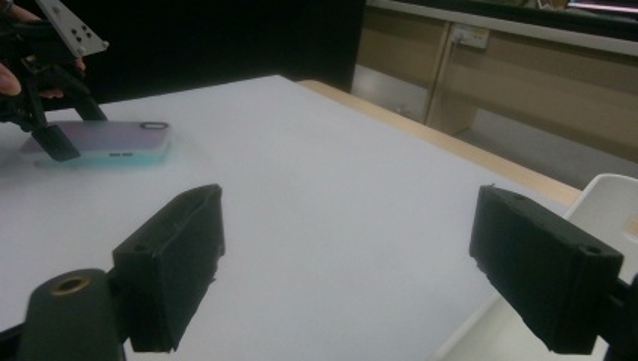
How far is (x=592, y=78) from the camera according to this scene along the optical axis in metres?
1.263

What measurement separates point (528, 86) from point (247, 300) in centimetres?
162.0

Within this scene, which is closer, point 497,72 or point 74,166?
point 74,166

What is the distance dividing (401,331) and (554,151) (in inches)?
90.75

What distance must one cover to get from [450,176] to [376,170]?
92 millimetres

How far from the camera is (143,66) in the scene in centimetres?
97.1

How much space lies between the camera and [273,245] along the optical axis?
11.21 inches

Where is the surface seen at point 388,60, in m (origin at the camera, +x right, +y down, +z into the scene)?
(0.407, -0.699, 1.900)

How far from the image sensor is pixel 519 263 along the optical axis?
79 mm

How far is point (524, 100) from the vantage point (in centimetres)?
146.1

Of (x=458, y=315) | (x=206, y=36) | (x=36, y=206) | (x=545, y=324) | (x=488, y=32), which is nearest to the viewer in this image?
(x=545, y=324)

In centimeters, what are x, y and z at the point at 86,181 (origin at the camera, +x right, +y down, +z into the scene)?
(-24.5, 0.0, 34.2)

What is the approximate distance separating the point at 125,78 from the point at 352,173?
2.812 feet

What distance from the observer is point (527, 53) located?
54.60 inches

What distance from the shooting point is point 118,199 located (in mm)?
322

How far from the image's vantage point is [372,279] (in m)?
0.261

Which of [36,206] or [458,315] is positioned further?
[36,206]
